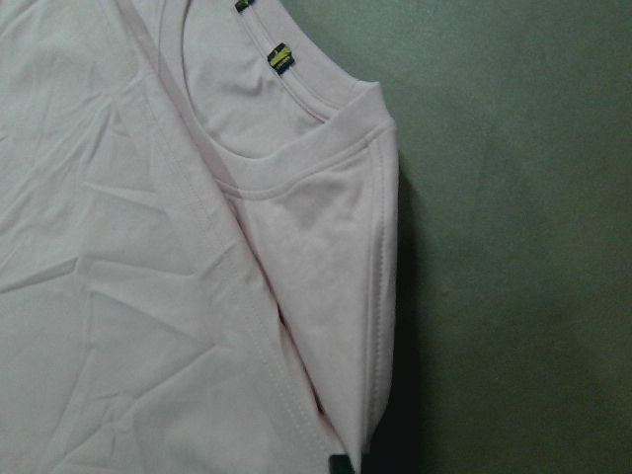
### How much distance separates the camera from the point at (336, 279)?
approx. 19.7 centimetres

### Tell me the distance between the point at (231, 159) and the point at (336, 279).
approx. 9.2 centimetres

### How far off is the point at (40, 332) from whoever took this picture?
approx. 26.9 centimetres

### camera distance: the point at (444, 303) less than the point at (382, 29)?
yes

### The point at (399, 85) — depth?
approx. 21.8 centimetres

